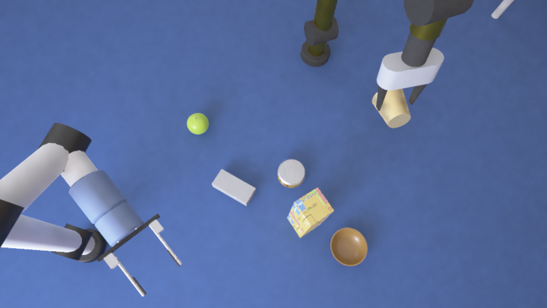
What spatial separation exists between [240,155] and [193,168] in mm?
151

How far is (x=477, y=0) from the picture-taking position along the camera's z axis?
1380 mm

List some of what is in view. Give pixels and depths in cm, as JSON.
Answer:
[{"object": "bowl", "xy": [348, 247], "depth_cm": 100.0}, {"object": "cup", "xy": [394, 108], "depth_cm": 84.3}, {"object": "can", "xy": [291, 173], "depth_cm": 104.0}, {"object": "box", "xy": [234, 187], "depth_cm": 101.7}]

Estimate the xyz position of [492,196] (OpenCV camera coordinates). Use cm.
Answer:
(68.4, 13.3, 108.3)

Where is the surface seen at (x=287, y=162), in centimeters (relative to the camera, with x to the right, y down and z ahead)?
(4.2, 2.7, 105.1)

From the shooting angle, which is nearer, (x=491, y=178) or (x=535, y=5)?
(x=491, y=178)

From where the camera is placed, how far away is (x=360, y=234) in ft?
3.24

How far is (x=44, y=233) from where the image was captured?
0.60 meters

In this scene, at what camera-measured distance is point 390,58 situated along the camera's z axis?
74.0cm

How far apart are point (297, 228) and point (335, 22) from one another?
2.121ft

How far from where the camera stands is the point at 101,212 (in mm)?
572

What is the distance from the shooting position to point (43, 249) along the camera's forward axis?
652mm

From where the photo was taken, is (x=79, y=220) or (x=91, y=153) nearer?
(x=79, y=220)

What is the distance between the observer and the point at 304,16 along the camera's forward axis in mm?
1305

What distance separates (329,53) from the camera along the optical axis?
120.7cm

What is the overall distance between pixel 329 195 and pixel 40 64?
1056 millimetres

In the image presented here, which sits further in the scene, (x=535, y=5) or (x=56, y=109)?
(x=535, y=5)

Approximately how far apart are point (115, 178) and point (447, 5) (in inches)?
37.46
